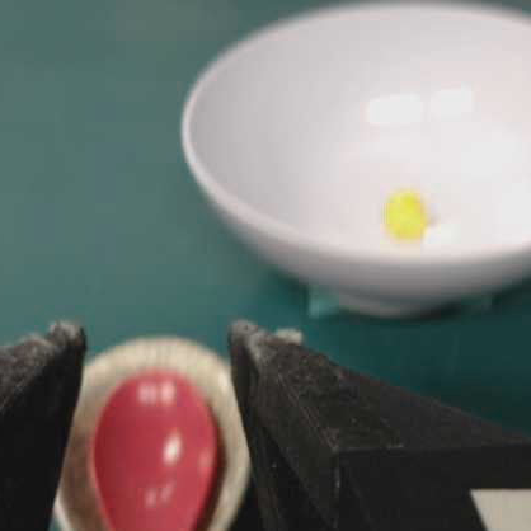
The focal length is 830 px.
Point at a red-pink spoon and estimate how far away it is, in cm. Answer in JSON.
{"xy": [155, 435], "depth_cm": 25.3}
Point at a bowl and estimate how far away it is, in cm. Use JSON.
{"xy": [342, 108], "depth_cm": 34.7}
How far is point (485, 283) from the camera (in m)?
0.246
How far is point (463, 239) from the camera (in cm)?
31.4
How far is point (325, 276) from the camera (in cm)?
25.3
